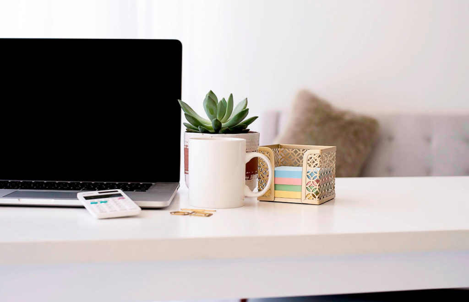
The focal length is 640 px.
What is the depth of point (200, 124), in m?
0.991
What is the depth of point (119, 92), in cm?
101.3
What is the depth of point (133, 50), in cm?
101.0
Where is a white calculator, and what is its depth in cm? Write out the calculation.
Position in the image: (108, 203)
Endpoints: (76, 196), (141, 209)
Apparent span = sqrt((141 - 76)^2 + (209 - 196)^2) = 66 px
Physical span: about 8.8 cm
Depth = focal length * physical span / apparent span = 640 * 8.8 / 66 = 85.3 cm
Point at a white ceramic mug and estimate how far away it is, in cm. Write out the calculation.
Position in the image: (220, 172)
Endpoints: (209, 137), (232, 206)
Apparent span = sqrt((232 - 209)^2 + (206 - 137)^2) = 73 px
Physical span: about 10.1 cm
Depth = focal length * physical span / apparent span = 640 * 10.1 / 73 = 88.5 cm
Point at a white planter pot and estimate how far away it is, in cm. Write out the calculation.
Position in the image: (249, 148)
Endpoints: (183, 147), (257, 158)
Apparent span = sqrt((257 - 183)^2 + (158 - 147)^2) = 75 px
Physical span: about 11.5 cm
Depth = focal length * physical span / apparent span = 640 * 11.5 / 75 = 98.1 cm
